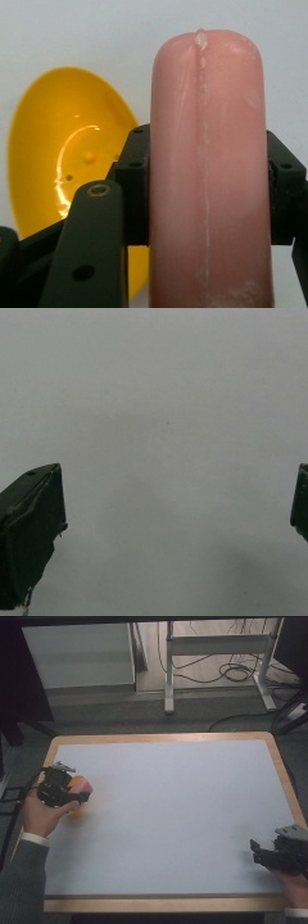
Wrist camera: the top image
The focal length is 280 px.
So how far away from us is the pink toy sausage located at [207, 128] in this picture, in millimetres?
74
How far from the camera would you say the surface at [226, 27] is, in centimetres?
23.3
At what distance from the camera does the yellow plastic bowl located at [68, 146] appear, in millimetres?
176
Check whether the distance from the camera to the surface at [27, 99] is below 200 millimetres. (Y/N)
Y
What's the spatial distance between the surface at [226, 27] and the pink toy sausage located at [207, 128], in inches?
7.7
